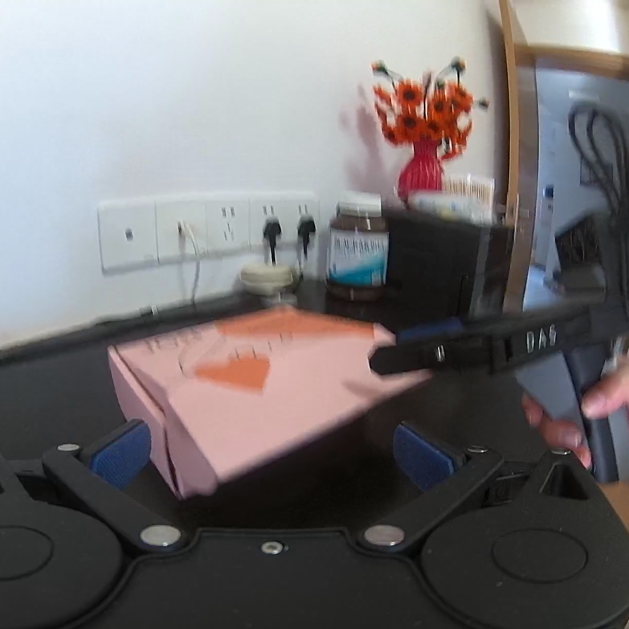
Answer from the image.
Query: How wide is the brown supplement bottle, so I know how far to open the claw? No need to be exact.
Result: approximately 9 cm
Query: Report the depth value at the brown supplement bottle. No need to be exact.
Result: approximately 55 cm
